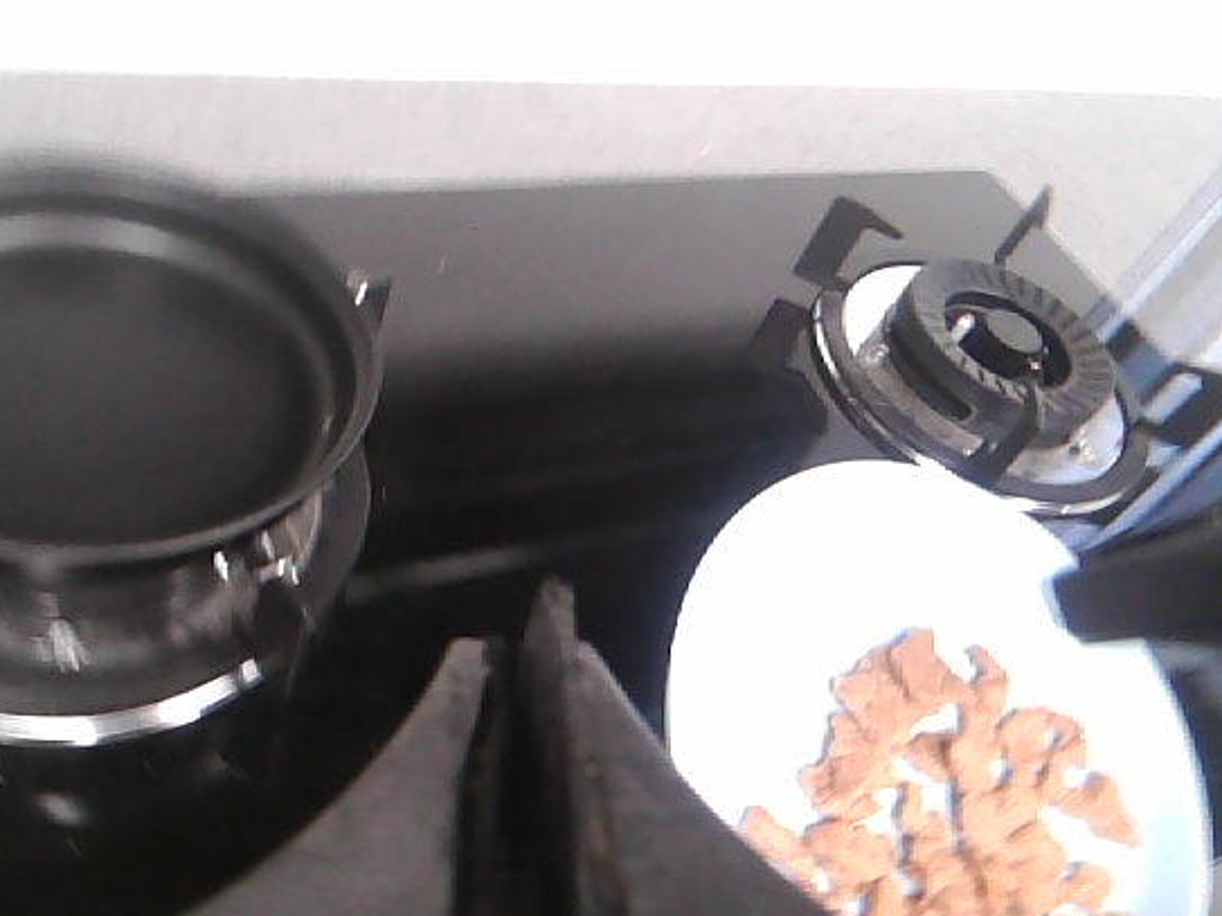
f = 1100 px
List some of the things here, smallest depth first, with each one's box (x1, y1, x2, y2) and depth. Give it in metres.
- brown food piece: [738, 806, 819, 887], 0.318 m
- brown food piece: [806, 819, 898, 889], 0.323 m
- brown food piece: [799, 758, 875, 821], 0.333 m
- brown food piece: [896, 783, 932, 837], 0.336 m
- brown food piece: [1067, 862, 1112, 916], 0.342 m
- brown food piece: [900, 731, 954, 781], 0.347 m
- brown food piece: [947, 731, 1001, 794], 0.347 m
- brown food piece: [1058, 772, 1139, 846], 0.357 m
- brown food piece: [889, 628, 952, 716], 0.358 m
- brown food piece: [997, 707, 1055, 770], 0.360 m
- brown food piece: [968, 646, 1008, 722], 0.369 m
- gas stove burner: [815, 261, 1145, 515], 0.531 m

